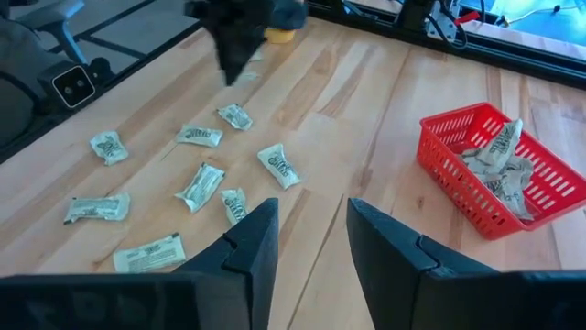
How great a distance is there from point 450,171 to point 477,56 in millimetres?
348

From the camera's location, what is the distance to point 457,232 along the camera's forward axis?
31.5 cm

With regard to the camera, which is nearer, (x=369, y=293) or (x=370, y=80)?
(x=369, y=293)

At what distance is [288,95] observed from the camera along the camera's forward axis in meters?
0.444

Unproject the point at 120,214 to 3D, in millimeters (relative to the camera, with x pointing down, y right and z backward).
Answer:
(51, -171, -297)

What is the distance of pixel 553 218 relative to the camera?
0.867ft

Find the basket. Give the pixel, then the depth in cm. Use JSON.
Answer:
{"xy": [458, 174], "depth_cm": 31.1}

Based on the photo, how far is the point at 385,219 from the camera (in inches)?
3.35

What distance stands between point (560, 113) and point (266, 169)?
473 millimetres

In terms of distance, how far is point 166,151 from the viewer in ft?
1.177

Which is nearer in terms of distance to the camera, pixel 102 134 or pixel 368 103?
pixel 102 134

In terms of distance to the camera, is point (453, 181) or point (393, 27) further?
point (393, 27)

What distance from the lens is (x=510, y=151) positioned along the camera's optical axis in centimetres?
32.3

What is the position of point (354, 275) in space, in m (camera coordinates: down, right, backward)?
(0.105, 0.060, -0.278)

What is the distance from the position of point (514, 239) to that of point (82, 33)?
2875mm

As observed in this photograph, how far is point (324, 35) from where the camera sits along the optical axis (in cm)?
57.3

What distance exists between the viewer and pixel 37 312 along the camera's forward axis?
3.6 cm

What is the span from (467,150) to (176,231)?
13.87 inches
